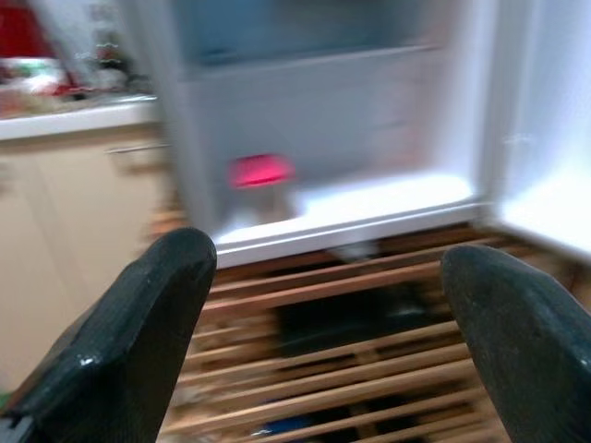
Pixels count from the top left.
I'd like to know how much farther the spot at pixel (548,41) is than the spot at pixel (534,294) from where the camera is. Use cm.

Along the depth axis, the spot at pixel (548,41) lies beyond the spot at pixel (534,294) by 25.4 cm.

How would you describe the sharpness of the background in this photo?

Noticeably blurred

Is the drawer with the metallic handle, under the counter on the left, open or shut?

The drawer is shut.

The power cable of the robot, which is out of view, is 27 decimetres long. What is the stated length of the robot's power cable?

27 decimetres

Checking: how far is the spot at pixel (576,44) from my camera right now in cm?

The spot at pixel (576,44) is at a depth of 33.2 cm.

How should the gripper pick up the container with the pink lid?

It should grasp the container gently around its sides and keep it level.

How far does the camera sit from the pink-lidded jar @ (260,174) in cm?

Measured from the camera, the pink-lidded jar @ (260,174) is 49.5 cm away.

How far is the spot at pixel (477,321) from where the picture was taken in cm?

The scene depth at the spot at pixel (477,321) is 8.5 cm.

